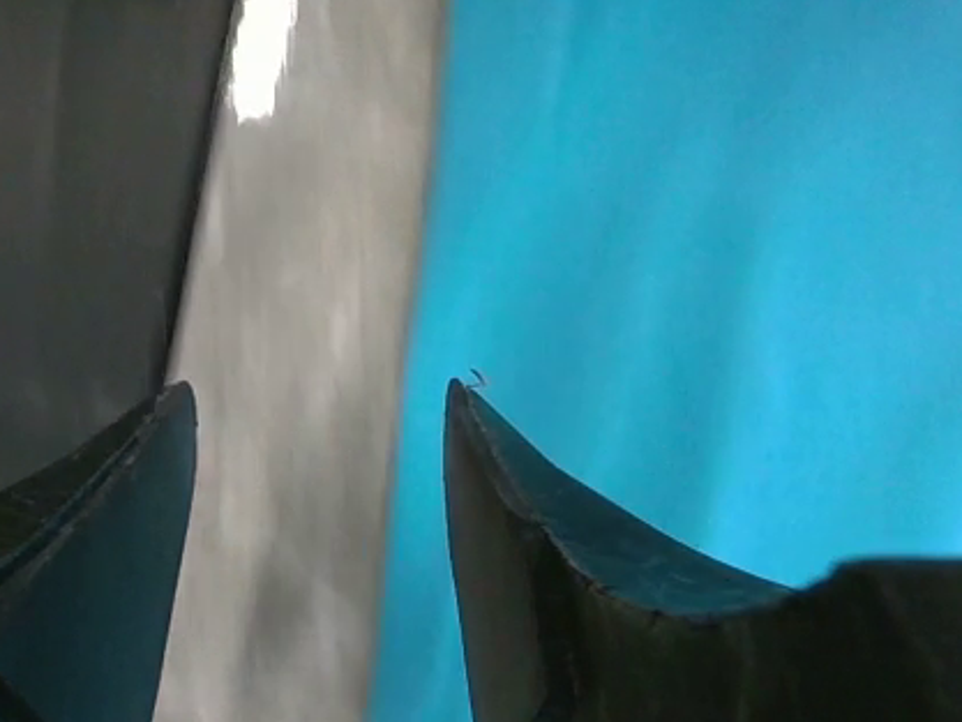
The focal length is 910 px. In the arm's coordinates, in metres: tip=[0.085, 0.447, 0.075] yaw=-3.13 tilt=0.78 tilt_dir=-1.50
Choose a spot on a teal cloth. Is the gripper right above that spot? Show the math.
Teal cloth: at (748, 257)
Going straight down, the gripper lands at: (343, 351)
Error right in the image ≈ 0.090 m
Error up in the image ≈ 0.023 m
Image right, in the arm's axes = (cos(yaw), sin(yaw)) = (cos(-3.13), sin(-3.13)) = (-1.000, -0.012)
Image up, in the arm's axes = (-sin(yaw), cos(yaw)) = (0.012, -1.000)
Move = error right × image right + error up × image up = 0.090 × (-1.000, -0.012) + 0.023 × (0.012, -1.000) = (-0.090, -0.024) m
Goal = tip + move = (0.085, 0.447) + (-0.090, -0.024) = (-0.005, 0.423) m
Length of the move = √((-0.090)² + (-0.024)²) = 0.093 m
Lined up (within 0.02 m)? 0.093 ≥ 0.02, so no
